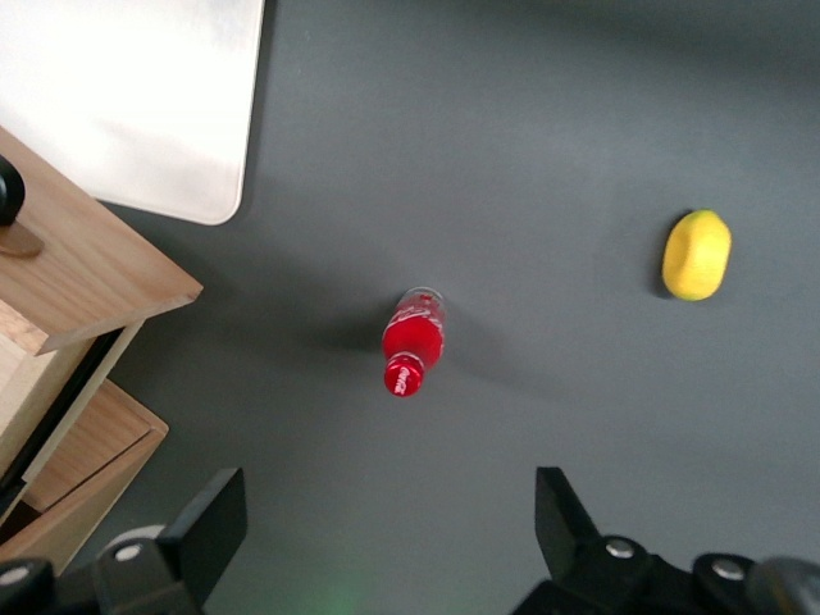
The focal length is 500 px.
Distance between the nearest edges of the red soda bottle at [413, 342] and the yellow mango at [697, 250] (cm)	21.3 centimeters
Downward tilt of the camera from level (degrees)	74°
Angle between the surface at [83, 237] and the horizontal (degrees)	84°
